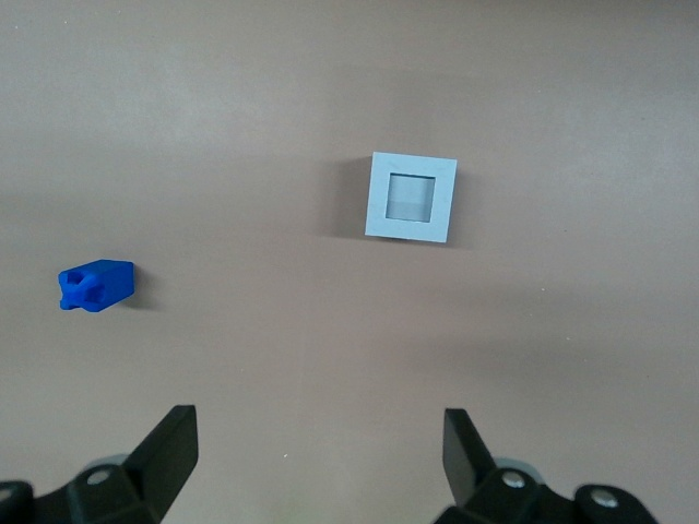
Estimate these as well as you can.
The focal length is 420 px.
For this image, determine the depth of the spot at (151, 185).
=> 0.537 m.
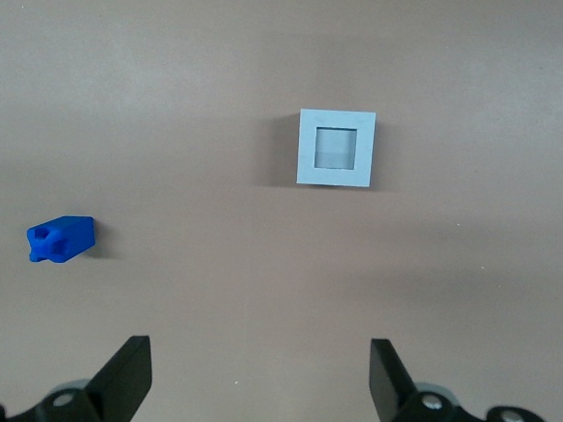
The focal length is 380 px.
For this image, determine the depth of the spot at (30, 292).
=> 0.592 m.
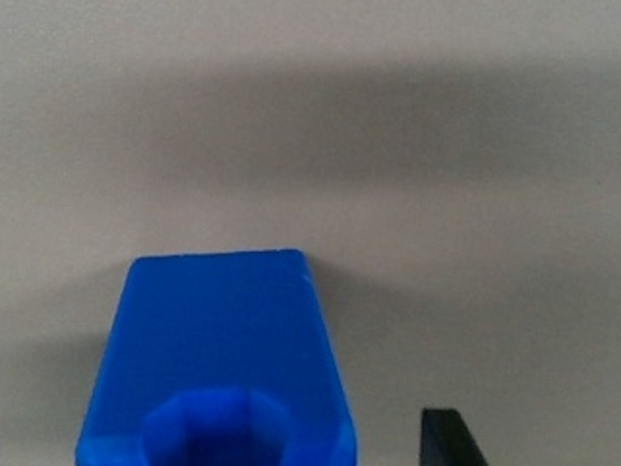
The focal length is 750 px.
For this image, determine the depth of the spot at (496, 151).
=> 0.193 m.
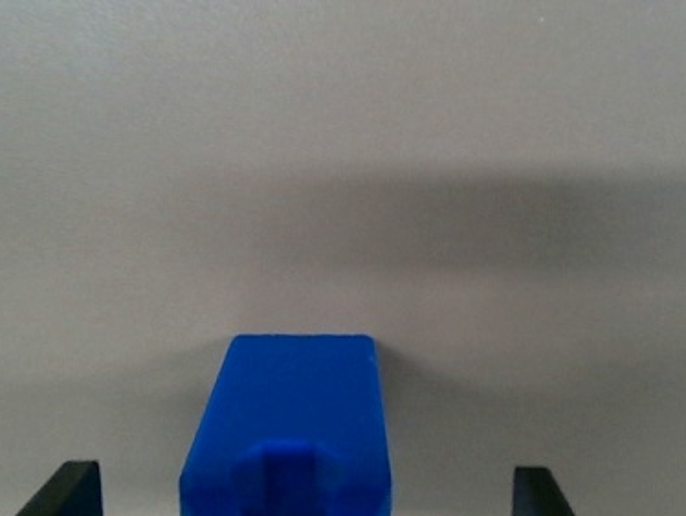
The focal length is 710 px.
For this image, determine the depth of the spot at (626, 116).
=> 0.208 m.
